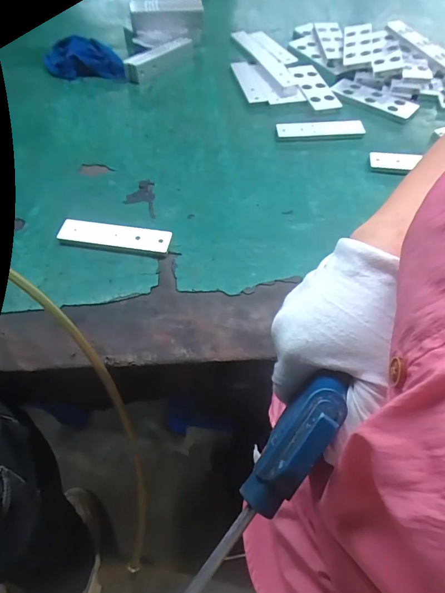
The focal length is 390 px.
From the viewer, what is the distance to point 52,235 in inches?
21.35

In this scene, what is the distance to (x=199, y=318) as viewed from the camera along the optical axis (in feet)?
1.54

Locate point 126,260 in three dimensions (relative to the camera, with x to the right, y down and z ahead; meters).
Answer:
(-0.128, -0.048, 0.516)

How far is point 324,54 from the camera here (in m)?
0.81

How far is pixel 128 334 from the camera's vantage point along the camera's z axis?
458mm

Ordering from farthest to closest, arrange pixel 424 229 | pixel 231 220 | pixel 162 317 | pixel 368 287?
1. pixel 231 220
2. pixel 162 317
3. pixel 368 287
4. pixel 424 229

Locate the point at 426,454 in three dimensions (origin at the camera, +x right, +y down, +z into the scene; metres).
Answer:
(0.072, 0.056, 0.136)

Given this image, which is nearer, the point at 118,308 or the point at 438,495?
the point at 438,495

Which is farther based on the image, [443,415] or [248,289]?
[248,289]

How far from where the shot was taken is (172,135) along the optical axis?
68.6 cm

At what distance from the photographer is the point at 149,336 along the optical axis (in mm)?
455

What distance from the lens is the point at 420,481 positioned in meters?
0.14

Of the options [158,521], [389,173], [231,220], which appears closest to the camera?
[231,220]

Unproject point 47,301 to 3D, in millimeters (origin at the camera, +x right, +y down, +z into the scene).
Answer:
(-167, 4, 366)

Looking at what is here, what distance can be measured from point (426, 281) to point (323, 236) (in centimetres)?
40.5

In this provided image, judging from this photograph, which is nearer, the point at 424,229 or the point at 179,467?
the point at 424,229

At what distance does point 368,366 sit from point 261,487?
0.260ft

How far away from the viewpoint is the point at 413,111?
0.70m

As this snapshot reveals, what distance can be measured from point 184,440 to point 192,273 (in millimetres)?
758

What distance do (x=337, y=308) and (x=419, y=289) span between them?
5.2 cm

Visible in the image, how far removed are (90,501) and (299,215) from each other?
899mm

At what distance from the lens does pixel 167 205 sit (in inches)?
22.88

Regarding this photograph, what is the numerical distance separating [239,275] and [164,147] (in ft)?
0.98
